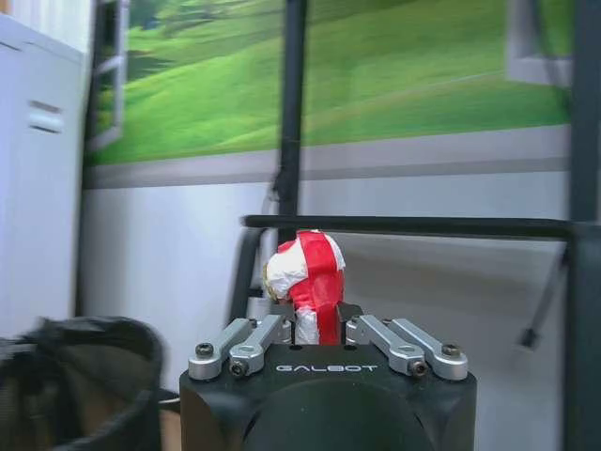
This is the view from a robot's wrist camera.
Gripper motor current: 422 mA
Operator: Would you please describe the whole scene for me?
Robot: A black and silver robot gripper is in the foreground, with a crumpled red and white item at its jaws. Behind it are a black metal frame and a pale wall with a picture of green grassy hills. A dark, open-topped container lined with black material is at the lower left, with a white cabinet-like object above it.
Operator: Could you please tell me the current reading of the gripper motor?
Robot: The gripper motor current is 422 mA.
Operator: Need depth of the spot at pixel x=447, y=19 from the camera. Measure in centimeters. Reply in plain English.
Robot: The camera is separated from the spot at pixel x=447, y=19 by 75.6 centimetres.
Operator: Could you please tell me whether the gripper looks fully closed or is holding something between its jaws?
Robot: Holding something between its jaws
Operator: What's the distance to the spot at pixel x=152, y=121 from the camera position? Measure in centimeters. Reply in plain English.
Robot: The range from the camera to the spot at pixel x=152, y=121 is 119.3 centimetres.
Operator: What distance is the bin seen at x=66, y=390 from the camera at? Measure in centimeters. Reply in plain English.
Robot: The distance between the lens and the bin seen at x=66, y=390 is 54.7 centimetres.
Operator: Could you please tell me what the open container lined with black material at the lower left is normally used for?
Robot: Holding rubbish
